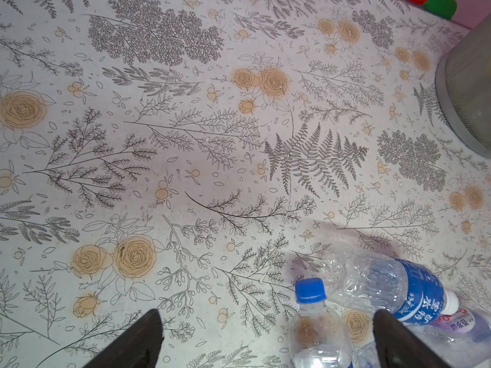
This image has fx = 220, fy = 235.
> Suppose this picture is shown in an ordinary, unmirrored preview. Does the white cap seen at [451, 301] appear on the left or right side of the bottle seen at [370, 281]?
Right
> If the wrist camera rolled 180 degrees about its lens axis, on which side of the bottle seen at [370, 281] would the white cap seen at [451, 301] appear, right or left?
Left
